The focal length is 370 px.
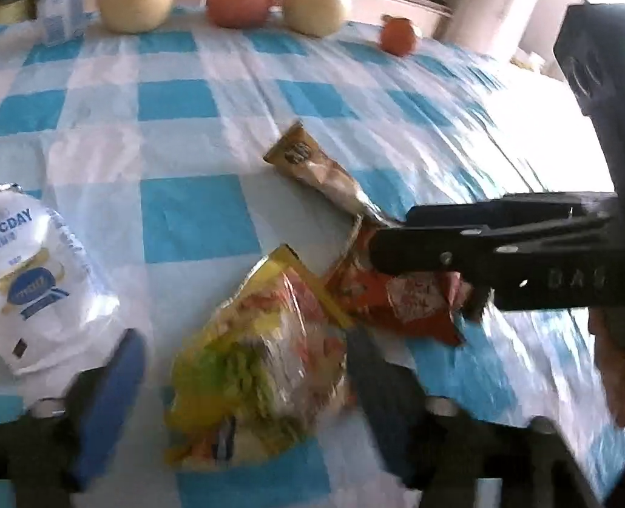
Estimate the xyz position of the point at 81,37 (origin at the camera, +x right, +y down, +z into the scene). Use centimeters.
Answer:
(-21.9, -21.6, 27.0)

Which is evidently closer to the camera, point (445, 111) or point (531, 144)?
point (445, 111)

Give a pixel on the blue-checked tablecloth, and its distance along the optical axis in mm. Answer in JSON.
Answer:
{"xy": [178, 103], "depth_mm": 233}

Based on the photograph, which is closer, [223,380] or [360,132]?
[223,380]

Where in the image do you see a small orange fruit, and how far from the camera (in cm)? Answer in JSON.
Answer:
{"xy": [398, 34], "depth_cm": 38.9}

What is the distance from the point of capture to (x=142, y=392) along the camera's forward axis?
12.3cm

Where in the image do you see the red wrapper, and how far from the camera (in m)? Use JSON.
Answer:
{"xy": [408, 304], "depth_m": 0.166}

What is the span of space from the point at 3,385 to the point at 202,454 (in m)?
0.085

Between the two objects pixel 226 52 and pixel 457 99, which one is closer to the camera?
pixel 226 52

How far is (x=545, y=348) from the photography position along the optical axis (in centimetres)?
19.6

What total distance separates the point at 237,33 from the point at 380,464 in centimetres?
38.9

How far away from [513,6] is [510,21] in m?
0.083

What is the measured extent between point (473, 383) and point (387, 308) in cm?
6.3

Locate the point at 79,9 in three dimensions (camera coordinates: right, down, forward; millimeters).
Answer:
(-211, -237, 246)

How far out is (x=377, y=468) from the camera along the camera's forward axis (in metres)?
0.132

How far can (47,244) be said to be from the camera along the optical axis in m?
0.127

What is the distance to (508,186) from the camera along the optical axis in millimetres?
291

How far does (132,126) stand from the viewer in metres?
0.207

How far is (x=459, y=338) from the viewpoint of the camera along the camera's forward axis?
0.173 meters

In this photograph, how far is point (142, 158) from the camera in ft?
0.632

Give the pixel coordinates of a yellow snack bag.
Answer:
(261, 364)

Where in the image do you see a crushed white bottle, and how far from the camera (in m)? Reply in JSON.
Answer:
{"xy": [38, 285], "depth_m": 0.115}
